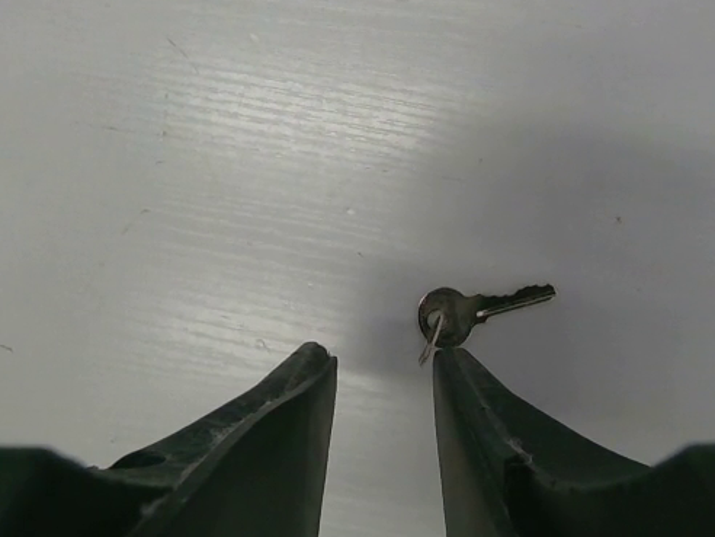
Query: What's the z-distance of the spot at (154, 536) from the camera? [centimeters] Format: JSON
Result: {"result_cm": 4.5}
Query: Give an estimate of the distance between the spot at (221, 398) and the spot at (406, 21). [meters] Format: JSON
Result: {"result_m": 0.136}
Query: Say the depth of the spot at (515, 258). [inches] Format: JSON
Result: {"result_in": 7.0}
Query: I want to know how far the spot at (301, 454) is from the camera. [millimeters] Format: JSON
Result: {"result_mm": 96}
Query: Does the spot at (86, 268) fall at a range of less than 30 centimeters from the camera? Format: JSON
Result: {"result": true}
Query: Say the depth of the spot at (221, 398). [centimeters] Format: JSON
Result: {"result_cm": 19.9}
